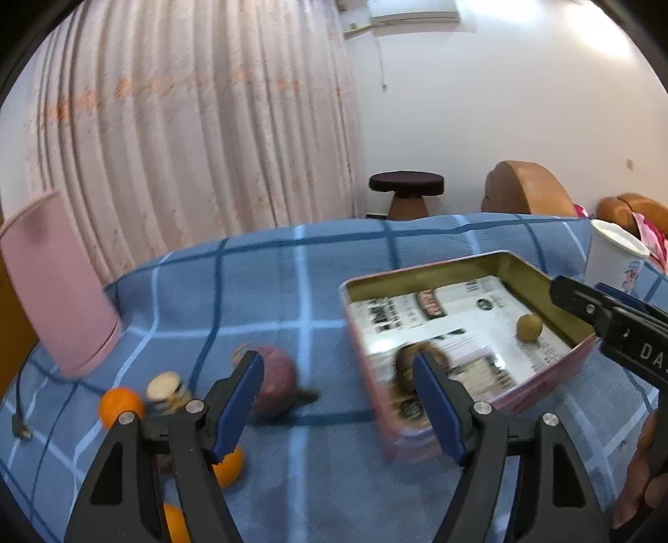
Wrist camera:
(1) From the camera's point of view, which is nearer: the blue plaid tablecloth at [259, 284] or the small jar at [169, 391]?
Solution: the small jar
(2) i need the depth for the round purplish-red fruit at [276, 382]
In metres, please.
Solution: Roughly 0.151 m.
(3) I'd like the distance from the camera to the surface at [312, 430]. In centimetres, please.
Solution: 15.6 cm.
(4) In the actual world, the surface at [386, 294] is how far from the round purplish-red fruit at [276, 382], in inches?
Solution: My estimate is 5.5 in.
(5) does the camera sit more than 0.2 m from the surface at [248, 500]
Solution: No
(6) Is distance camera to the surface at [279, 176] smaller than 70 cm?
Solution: No
